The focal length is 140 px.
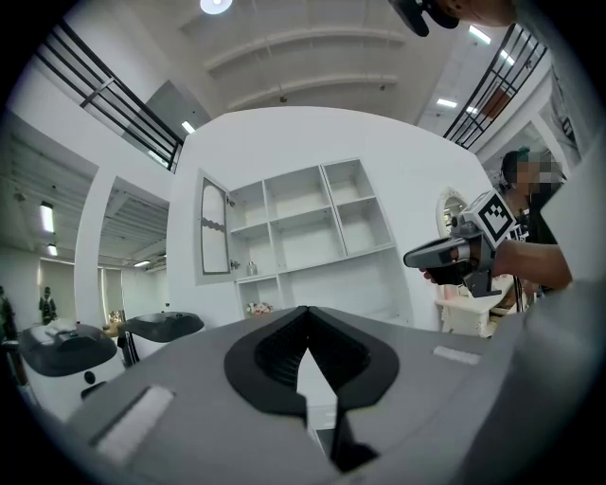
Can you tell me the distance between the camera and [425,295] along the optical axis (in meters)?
0.86

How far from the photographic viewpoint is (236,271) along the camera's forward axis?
837 millimetres

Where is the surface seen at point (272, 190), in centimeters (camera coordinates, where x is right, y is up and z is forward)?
(-25.0, 38.0, 105.5)

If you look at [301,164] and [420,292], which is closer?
[420,292]

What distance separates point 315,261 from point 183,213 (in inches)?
58.56

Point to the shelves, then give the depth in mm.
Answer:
(312, 218), 947 mm

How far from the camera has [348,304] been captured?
92.9 centimetres

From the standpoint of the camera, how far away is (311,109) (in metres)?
1.35

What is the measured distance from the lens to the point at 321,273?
3.261 ft

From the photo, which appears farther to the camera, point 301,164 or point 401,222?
point 301,164

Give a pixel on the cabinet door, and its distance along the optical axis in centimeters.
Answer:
(216, 228), 73.8 centimeters

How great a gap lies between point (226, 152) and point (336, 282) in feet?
5.65

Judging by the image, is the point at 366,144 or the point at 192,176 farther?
the point at 192,176

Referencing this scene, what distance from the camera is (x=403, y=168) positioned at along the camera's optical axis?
3.537 feet

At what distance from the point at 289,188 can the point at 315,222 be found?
1.111 ft

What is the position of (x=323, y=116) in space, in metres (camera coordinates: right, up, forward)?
(0.209, 1.374, 1.295)

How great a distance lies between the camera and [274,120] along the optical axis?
1.36 meters

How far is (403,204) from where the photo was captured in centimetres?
102.0

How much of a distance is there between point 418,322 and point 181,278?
2.12 meters
